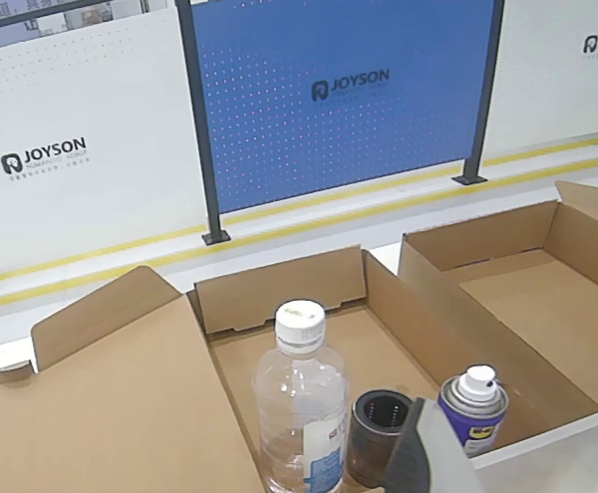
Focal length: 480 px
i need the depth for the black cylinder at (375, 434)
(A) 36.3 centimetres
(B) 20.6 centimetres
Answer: A
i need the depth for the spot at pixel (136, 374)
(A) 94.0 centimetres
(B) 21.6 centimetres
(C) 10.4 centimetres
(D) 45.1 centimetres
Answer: D
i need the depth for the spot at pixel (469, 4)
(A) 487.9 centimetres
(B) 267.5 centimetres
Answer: B
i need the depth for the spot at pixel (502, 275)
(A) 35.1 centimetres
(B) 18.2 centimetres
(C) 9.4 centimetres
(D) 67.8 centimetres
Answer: D
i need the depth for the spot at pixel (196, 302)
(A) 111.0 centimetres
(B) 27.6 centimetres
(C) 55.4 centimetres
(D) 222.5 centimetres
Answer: C
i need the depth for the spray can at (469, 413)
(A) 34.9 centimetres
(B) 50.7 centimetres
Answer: A
